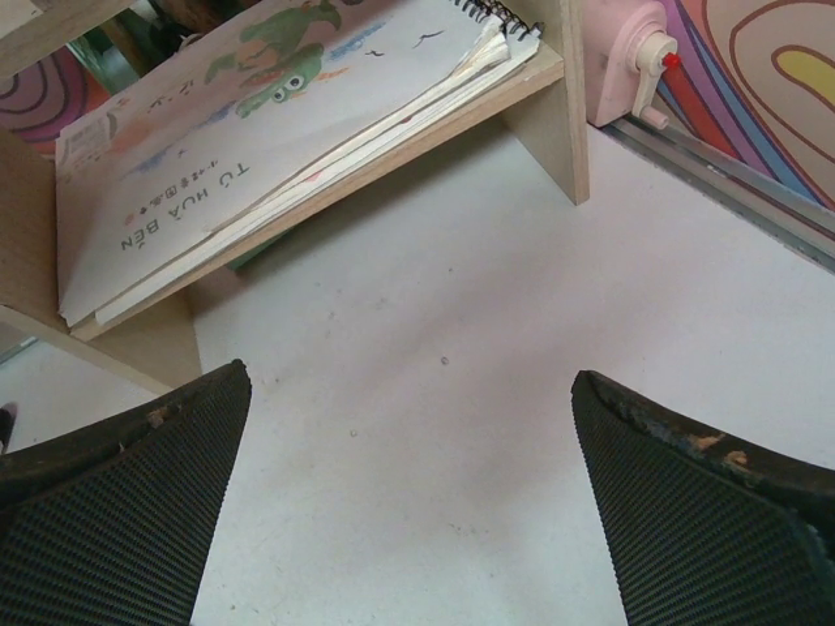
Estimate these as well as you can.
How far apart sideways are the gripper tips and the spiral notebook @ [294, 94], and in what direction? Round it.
That's 0.07 metres left.
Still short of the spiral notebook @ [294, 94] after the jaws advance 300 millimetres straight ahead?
no
